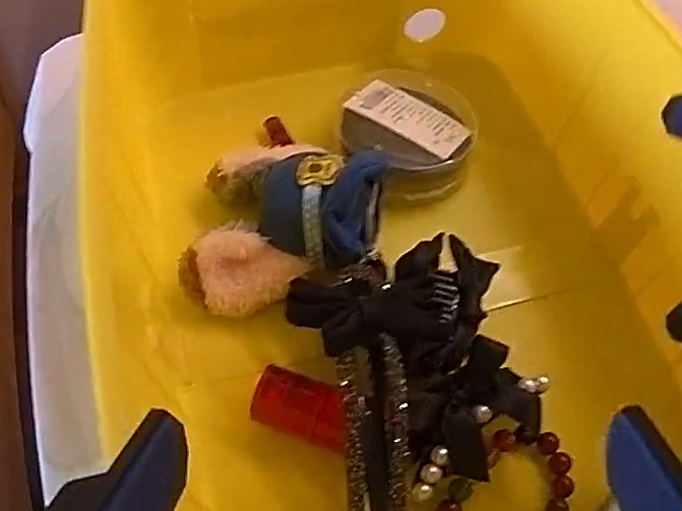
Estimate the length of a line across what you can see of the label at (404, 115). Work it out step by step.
Actual span: about 6.1 cm
Edge pixels: (359, 91), (462, 146)
Span in pixels = sqrt((462 - 359)^2 + (146 - 91)^2) = 117 px
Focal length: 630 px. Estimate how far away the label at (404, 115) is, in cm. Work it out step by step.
Distance = focal length * actual span / span in pixels = 630 * 6.1 / 117 = 32.8 cm
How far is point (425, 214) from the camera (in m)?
0.306
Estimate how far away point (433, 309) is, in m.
0.240
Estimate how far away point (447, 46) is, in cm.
37.2
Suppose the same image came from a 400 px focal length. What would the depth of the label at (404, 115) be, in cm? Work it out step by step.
Distance = focal length * actual span / span in pixels = 400 * 6.1 / 117 = 20.9 cm
